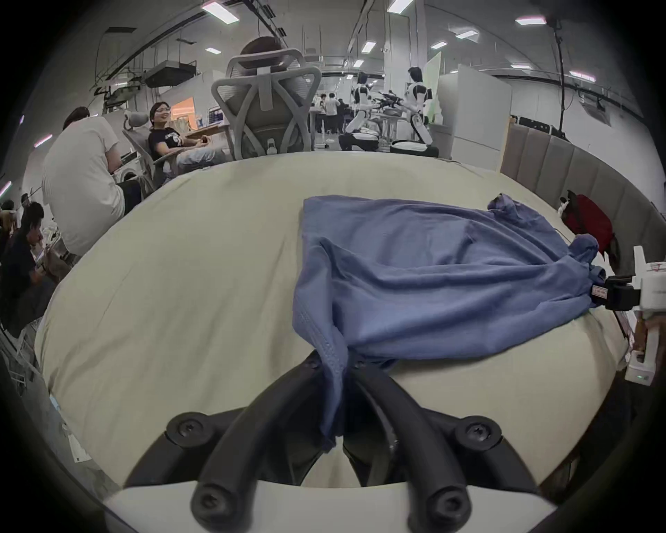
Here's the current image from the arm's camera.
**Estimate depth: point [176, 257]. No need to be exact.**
Approximately 26 cm.

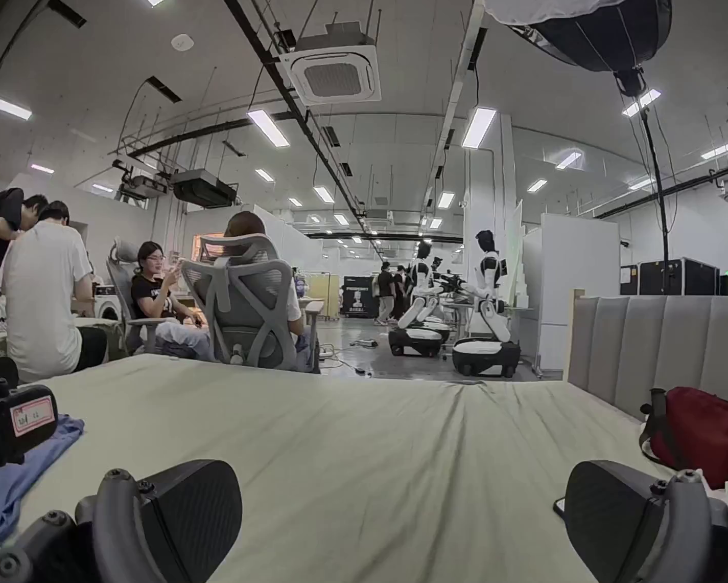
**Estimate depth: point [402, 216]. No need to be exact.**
Approximately 819 cm.

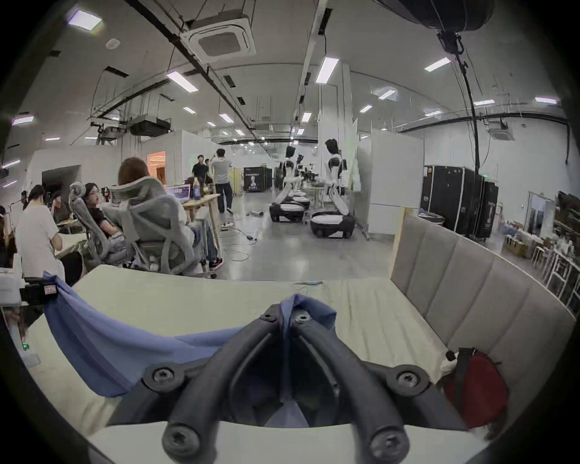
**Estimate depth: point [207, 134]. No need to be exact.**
Approximately 626 cm.

